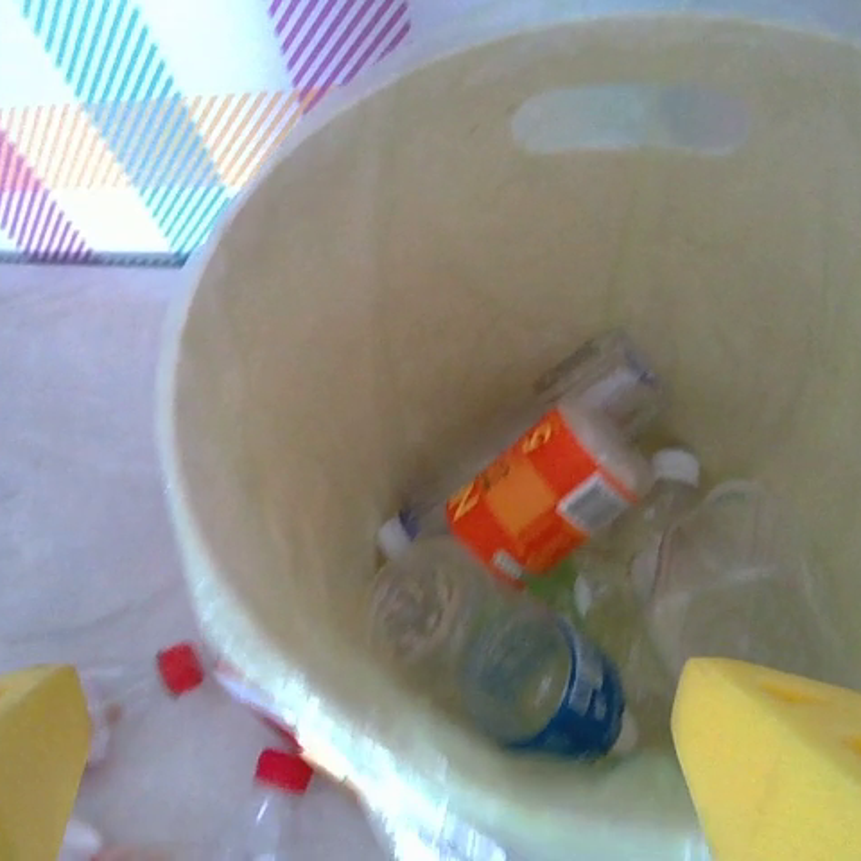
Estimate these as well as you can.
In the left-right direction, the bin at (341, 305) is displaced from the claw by 1.3 centimeters to the left.
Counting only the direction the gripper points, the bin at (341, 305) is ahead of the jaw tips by 22.0 centimeters.
